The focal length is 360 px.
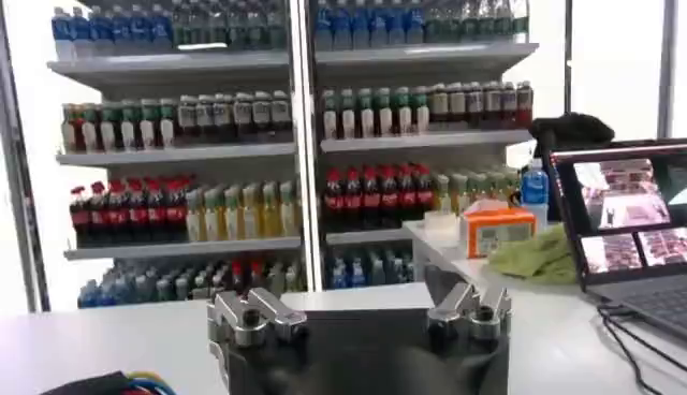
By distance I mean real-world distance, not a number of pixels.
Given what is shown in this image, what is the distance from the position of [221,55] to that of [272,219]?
0.64 metres

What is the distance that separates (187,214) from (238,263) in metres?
0.28

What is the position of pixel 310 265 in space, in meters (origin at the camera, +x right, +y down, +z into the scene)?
(-0.134, 0.221, 1.286)

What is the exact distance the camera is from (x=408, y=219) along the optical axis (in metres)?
1.41

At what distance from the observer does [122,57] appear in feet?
4.24

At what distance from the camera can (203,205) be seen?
1.38 meters

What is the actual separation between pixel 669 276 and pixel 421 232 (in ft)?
1.89

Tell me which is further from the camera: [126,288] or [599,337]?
[126,288]

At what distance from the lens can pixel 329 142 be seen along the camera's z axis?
1.35 m

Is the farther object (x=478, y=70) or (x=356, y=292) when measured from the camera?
(x=478, y=70)

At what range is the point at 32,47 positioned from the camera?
1.88 metres

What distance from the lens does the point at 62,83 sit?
189.9cm

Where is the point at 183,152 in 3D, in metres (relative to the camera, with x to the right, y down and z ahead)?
(-0.622, -0.194, 1.337)

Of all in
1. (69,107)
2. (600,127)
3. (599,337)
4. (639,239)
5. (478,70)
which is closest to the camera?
(599,337)

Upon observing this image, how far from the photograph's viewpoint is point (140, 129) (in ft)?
4.45

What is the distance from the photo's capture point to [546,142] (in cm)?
112.4

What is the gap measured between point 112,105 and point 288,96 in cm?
67.7
